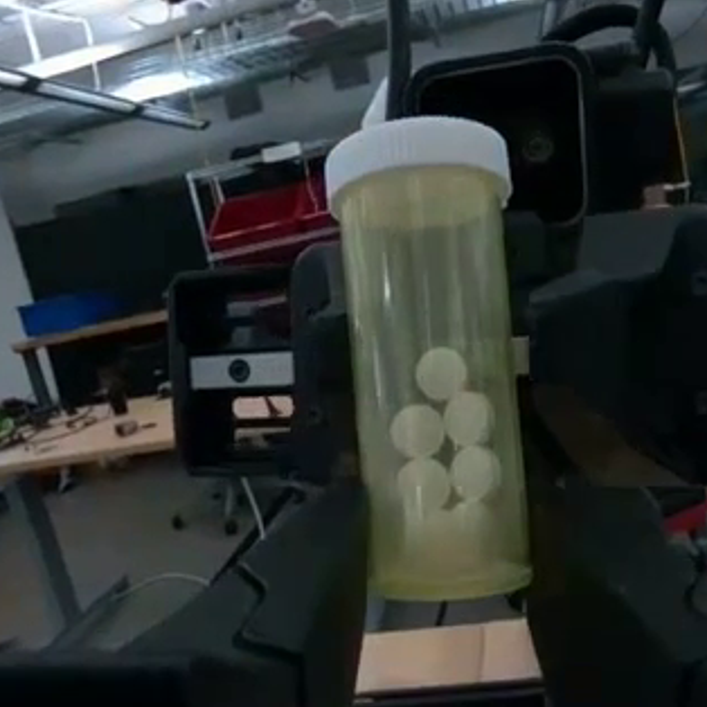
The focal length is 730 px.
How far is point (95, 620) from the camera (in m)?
2.734
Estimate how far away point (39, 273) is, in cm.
488.7
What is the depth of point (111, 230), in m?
4.832
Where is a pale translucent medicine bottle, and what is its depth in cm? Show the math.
Pixel: (417, 172)
Edge pixels: (412, 118), (456, 598)
Span in the image = √((456 - 412)² + (598 - 118)²) = 482 px
Real span ≈ 6.5 cm
Depth = focal length · real span / span in the image = 730 · 6.5 / 482 = 9.8 cm
